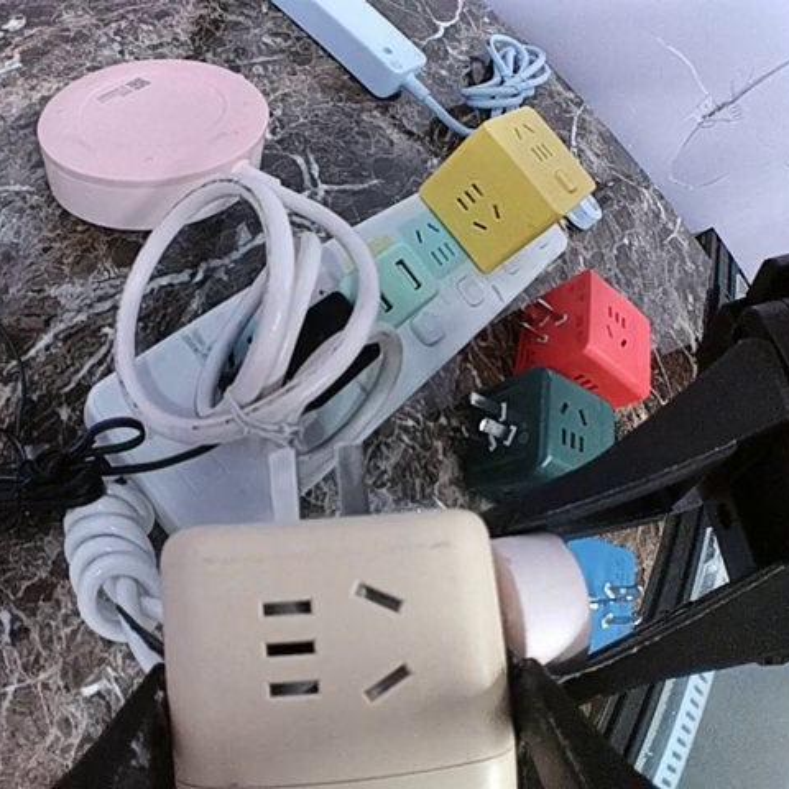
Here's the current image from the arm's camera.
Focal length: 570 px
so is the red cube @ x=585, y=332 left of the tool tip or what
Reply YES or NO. NO.
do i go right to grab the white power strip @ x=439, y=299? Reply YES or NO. YES.
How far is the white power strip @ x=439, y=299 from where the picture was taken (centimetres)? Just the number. 26.3
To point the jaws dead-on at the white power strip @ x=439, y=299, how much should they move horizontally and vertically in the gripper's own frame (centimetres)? 4.0 to the right; 2.2 up
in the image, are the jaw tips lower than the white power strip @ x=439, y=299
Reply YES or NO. YES.
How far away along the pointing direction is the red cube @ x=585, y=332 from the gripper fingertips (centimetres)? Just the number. 20.6
